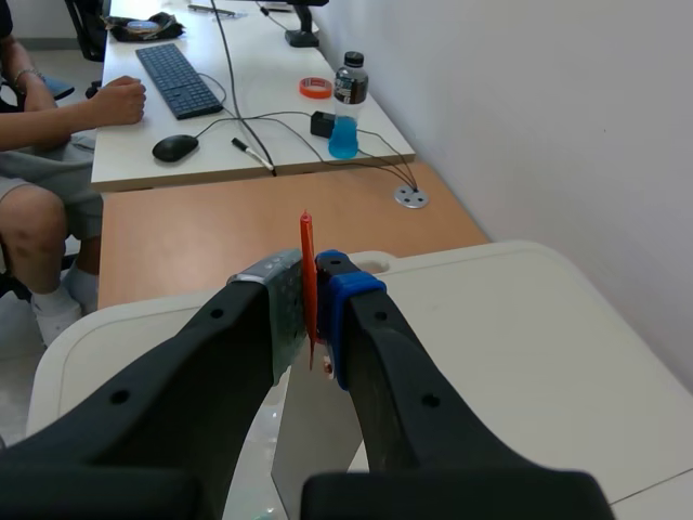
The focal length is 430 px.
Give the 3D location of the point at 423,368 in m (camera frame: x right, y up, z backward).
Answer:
(0.012, -0.019, -0.073)

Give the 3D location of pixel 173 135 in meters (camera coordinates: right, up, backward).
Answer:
(-0.380, 0.257, -0.891)

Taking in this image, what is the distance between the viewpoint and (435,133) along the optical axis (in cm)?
94.5

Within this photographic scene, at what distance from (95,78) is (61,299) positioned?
1786 millimetres

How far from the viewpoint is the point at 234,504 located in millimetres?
282

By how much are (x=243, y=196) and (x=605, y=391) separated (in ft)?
2.224

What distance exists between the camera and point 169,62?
1145 millimetres

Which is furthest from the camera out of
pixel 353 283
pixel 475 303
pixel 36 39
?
pixel 36 39

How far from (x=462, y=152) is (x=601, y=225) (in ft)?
1.133

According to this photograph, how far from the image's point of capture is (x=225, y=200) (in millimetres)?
817

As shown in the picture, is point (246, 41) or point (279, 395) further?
point (246, 41)

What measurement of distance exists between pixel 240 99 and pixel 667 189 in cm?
93.7

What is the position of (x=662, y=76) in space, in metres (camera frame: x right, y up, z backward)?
(0.358, 0.210, -0.484)

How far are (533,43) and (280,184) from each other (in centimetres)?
51.3

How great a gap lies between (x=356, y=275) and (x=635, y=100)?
571mm

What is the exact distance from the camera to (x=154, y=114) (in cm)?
98.6

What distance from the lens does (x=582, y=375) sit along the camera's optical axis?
38.5 cm

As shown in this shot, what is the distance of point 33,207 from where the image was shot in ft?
2.784

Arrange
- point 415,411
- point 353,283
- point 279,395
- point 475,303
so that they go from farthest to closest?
point 475,303 → point 279,395 → point 353,283 → point 415,411

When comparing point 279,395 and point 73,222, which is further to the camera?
point 73,222

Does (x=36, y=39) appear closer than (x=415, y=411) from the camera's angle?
No

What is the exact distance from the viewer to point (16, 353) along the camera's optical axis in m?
1.255

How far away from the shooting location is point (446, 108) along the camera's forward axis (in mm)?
888
